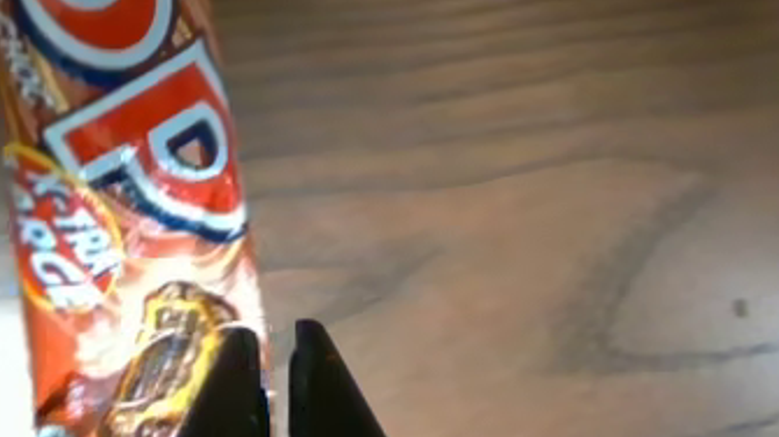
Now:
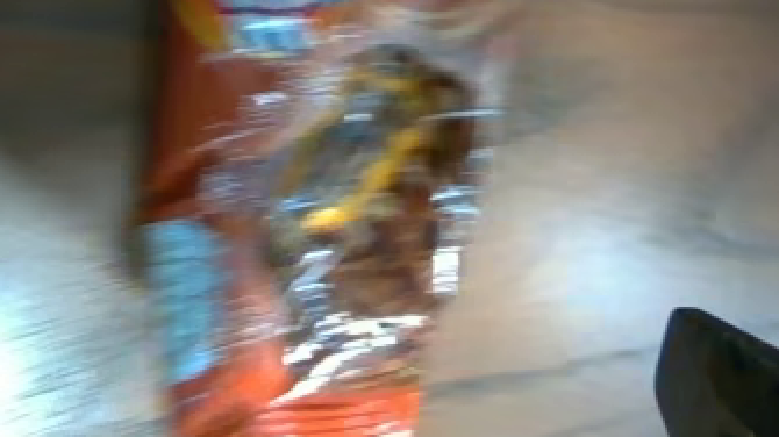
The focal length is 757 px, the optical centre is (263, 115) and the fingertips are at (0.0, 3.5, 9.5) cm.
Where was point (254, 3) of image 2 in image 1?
[62, 279]
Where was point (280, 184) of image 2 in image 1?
[115, 394]
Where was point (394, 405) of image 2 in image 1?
out of view
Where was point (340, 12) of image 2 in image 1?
[115, 275]
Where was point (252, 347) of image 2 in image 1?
out of view
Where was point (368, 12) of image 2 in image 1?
[136, 270]
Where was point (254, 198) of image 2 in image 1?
[99, 407]
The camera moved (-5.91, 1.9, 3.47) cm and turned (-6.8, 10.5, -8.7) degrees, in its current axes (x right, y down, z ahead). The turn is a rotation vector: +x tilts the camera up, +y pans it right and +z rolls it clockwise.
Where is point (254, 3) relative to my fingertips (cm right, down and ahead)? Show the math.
In image 1: (62, 279)
Lens distortion: small
With the camera's turn undone = (62, 279) rotated by (6.8, -10.5, 8.7) degrees = (-108, 151)
Shift in x = -108 − 254 = -362 px
Pixels from centre = -108 − 263 = -371 px
Depth = (focal length × move right − pixels from centre × move ahead) ÷ shift = (757 × (-5.91) − (-371) × 3.47) ÷ (-362) = (-4473.87 − (-1287.37)) ÷ (-362) = -3186.5 ÷ (-362) = 8.8 cm
Right of the camera = (x − centre x) × depth ÷ focal length = (254 − 263) × 8.8 ÷ 757 = -0.1 cm
Down from the camera = (y − centre y) × depth ÷ focal length = (3 − 115) × 8.8 ÷ 757 = -1.3 cm
Offset = (right, down, depth) − fingertips = (-0.1, -1.3, 8.8) − (0.0, 3.5, 9.5) = (-0.1, -4.8, -0.7) cm
Is that point where the fingertips would close? no
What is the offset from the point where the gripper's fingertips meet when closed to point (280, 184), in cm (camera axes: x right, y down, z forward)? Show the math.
In image 1: (115, 394)
Lens distortion: small
With the camera's turn undone = (115, 394) rotated by (6.8, -10.5, 8.7) degrees = (-63, 273)
Shift in x = -63 − 280 = -343 px
Pixels from centre = -63 − 263 = -326 px
Depth = (focal length × move right − pixels from centre × move ahead) ÷ shift = (757 × (-5.91) − (-326) × 3.47) ÷ (-343) = (-4473.87 − (-1131.22)) ÷ (-343) = -3342.65 ÷ (-343) = 9.7 cm
Right of the camera = (x − centre x) × depth ÷ focal length = (280 − 263) × 9.7 ÷ 757 = 0.2 cm
Down from the camera = (y − centre y) × depth ÷ focal length = (184 − 115) × 9.7 ÷ 757 = 0.9 cm
Offset = (right, down, depth) − fingertips = (0.2, 0.9, 9.7) − (0.0, 3.5, 9.5) = (0.2, -2.6, 0.2) cm
Is that point where the fingertips would close? no
